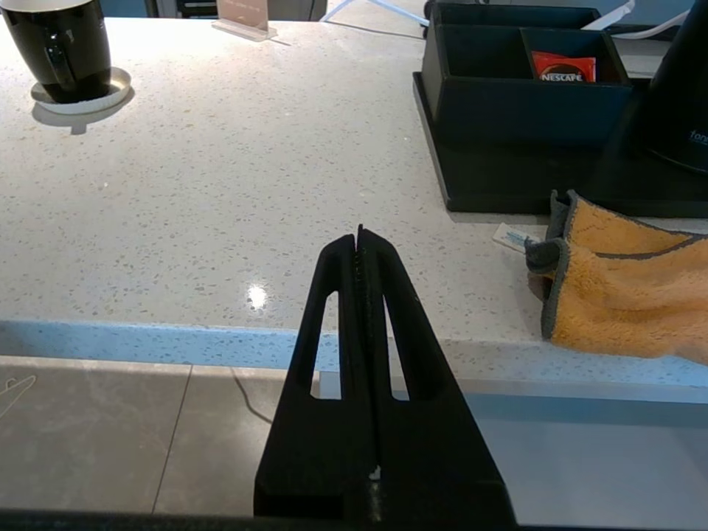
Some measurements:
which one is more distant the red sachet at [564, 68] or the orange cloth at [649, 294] My answer is the red sachet.
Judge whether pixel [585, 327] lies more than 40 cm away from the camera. No
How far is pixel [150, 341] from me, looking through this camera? The depth is 29.4 cm.
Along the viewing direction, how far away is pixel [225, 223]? The camera is 35.2 cm from pixel [225, 223].
